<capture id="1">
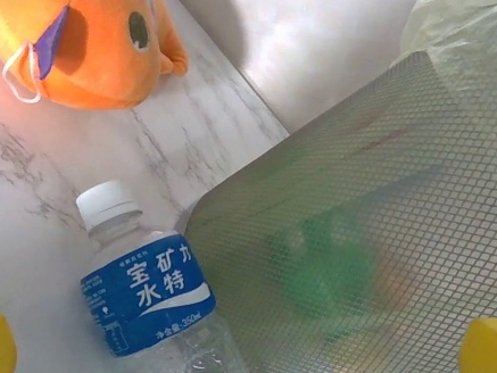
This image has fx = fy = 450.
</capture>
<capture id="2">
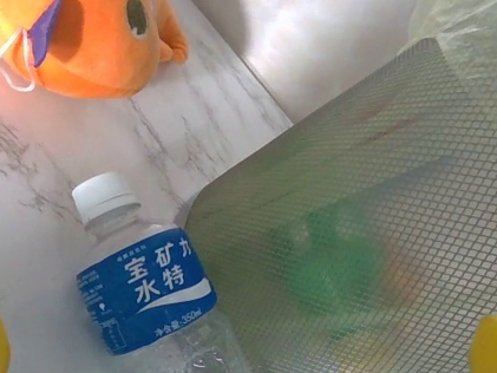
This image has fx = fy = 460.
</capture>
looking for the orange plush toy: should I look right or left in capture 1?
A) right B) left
B

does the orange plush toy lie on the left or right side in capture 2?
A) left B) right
A

